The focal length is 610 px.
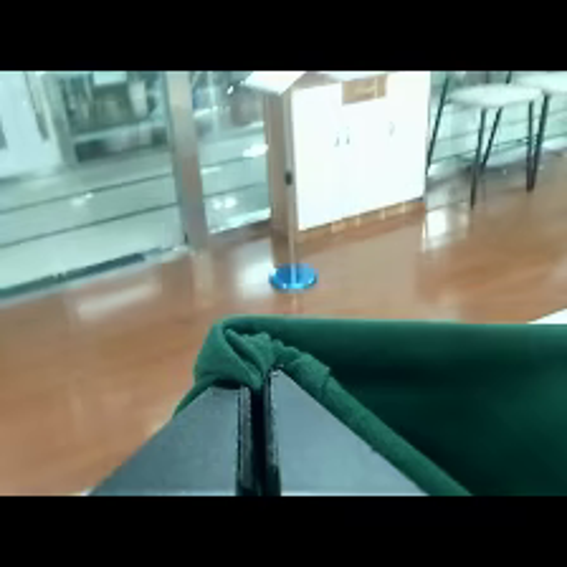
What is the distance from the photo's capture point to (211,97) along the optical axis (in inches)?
120.03

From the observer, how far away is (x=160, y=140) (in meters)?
3.093

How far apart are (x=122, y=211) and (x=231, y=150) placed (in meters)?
0.654

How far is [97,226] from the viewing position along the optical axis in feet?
10.196

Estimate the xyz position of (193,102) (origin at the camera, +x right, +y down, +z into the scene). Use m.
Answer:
(-0.349, -0.950, 3.023)

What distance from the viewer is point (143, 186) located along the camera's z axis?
3148 mm

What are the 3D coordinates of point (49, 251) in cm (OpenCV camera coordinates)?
(-106.8, -20.7, 302.9)

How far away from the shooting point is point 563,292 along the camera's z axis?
2605 millimetres

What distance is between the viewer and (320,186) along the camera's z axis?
3.219 meters

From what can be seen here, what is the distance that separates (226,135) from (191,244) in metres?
0.611

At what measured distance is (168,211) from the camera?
10.663 ft

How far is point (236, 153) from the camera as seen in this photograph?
3.238 metres

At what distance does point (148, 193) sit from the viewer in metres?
3.174

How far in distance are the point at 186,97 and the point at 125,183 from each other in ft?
1.739

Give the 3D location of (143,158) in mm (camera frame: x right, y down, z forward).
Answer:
(-614, -688, 3093)
